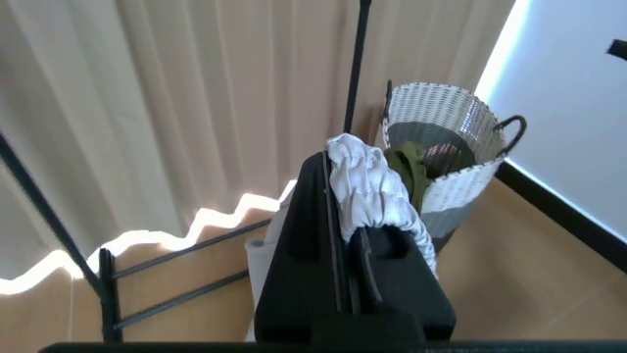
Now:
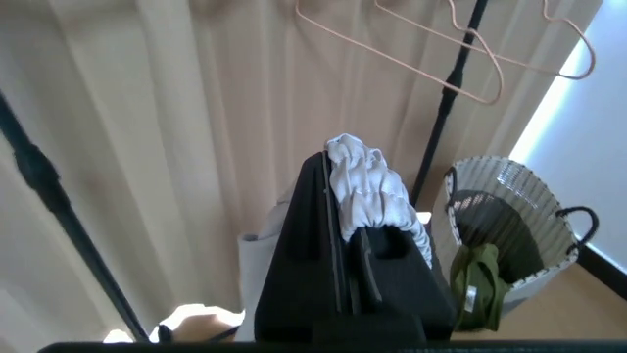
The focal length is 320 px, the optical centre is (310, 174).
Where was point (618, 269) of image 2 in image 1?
[566, 201]
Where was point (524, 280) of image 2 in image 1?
[446, 176]
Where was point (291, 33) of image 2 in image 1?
out of view
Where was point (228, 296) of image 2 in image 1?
[168, 217]
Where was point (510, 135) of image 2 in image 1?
[467, 76]
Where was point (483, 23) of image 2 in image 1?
out of view
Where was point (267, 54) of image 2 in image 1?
out of view
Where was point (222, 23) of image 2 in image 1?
out of view
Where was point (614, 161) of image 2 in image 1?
[562, 91]
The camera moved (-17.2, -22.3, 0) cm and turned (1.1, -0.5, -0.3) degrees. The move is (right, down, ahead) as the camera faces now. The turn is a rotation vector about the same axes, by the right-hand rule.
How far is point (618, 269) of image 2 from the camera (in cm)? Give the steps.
Match in image 1: (566, 201)
Lens distortion: small
Without the rotation = (566, 201) rotated by (-1.1, 0.5, 0.3) degrees = (571, 209)
Parallax in y = 209 − 269 = -60 px
Pixels from centre = 209 − 174 = 35 px
Depth = (focal length × move down − pixels from centre × move ahead) / parallax = (320 × (-22.3) − 35 × 0) / (-60) = (-7136 − 0) / (-60) = -7136 / (-60) = 118.9 cm
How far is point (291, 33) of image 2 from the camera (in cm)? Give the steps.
Match in image 1: out of view, so can't triangulate
Depth ≈ 64.2 cm
